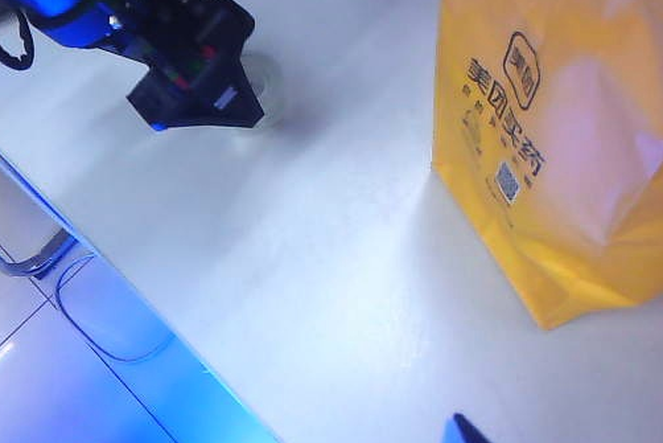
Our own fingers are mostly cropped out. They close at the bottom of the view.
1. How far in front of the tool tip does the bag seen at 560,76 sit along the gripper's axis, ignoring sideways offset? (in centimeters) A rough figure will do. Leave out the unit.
9
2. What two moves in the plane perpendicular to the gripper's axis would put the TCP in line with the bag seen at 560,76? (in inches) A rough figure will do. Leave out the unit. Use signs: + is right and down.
[3, -1]
